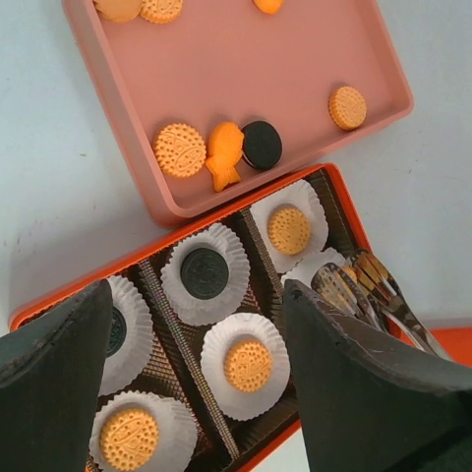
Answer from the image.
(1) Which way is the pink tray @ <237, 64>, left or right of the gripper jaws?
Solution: Going by the photo, right.
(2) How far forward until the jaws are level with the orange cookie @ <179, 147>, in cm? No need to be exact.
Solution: Still 21 cm.
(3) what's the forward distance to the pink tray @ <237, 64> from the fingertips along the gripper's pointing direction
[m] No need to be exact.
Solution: Roughly 0.32 m ahead of the tips.
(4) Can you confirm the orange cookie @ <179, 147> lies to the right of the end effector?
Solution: No
